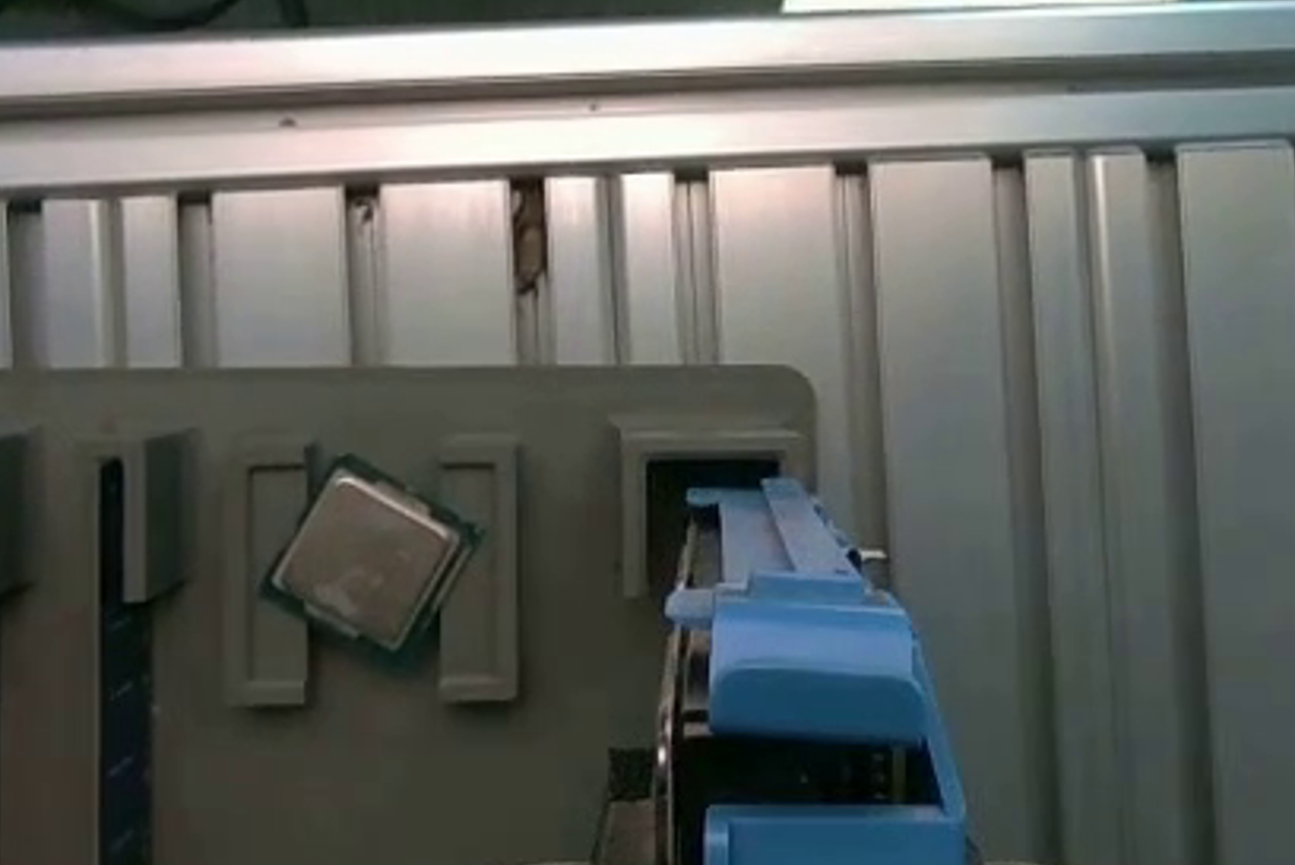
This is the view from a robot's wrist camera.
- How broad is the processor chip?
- approximately 0.035 m
